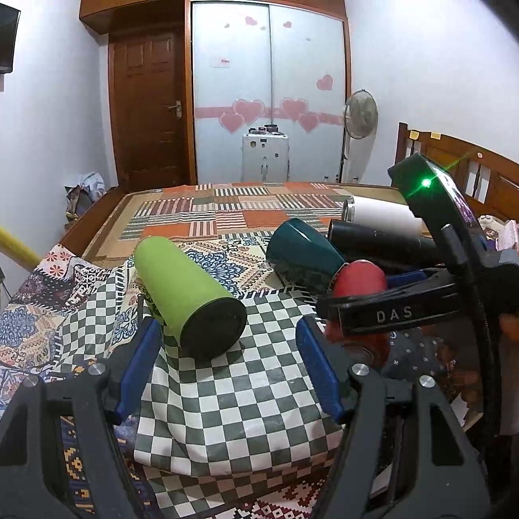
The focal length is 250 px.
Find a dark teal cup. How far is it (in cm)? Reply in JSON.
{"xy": [301, 254], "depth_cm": 27.1}
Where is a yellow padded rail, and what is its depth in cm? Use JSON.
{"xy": [24, 256], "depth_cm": 100.2}
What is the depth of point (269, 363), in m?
0.204
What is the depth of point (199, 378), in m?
0.193
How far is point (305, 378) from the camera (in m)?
0.187
